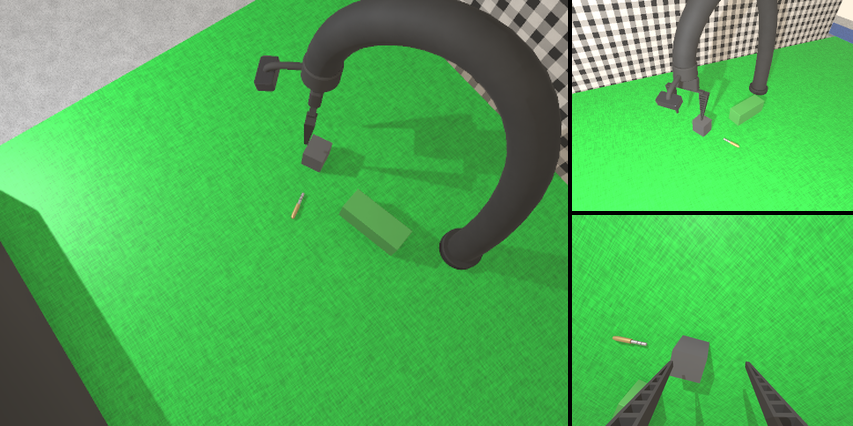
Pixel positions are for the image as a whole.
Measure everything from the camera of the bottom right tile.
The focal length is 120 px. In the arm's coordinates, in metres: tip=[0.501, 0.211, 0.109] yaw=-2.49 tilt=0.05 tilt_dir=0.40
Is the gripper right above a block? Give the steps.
Block: at (689, 358)
Going straight down, the gripper lands at: (712, 337)
Error right in the image ≈ -0.033 m
Error up in the image ≈ -0.013 m
Image right, in the arm's axes = (cos(yaw), sin(yaw)) = (cos(-2.49), sin(-2.49)) = (-0.795, -0.606)
Image up, in the arm's axes = (-sin(yaw), cos(yaw)) = (0.606, -0.795)
Move = error right × image right + error up × image up = -0.033 × (-0.795, -0.606) + (-0.013) × (0.606, -0.795) = (0.018, 0.030) m
Goal = tip + move = (0.501, 0.211) + (0.018, 0.030) = (0.519, 0.241) m
Distance to move = √(0.018² + 0.030²) = 0.035 m
Lined up (within 0.02 m)? 0.035 ≥ 0.02, so no
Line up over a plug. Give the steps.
Plug: at (628, 341)
Going straight down, the gripper lands at: (712, 337)
Error right in the image ≈ -0.161 m
Error up in the image ≈ -0.010 m
Image right, in the arm's axes = (cos(yaw), sin(yaw)) = (cos(-2.49), sin(-2.49)) = (-0.795, -0.606)
Image up, in the arm's axes = (-sin(yaw), cos(yaw)) = (0.606, -0.795)
Move = error right × image right + error up × image up = -0.161 × (-0.795, -0.606) + (-0.010) × (0.606, -0.795) = (0.122, 0.106) m
Goal = tip + move = (0.501, 0.211) + (0.122, 0.106) = (0.623, 0.317) m
Distance to move = √(0.122² + 0.106²) = 0.162 m
Already lined up (within 0.02 m)? 0.162 ≥ 0.02, so no
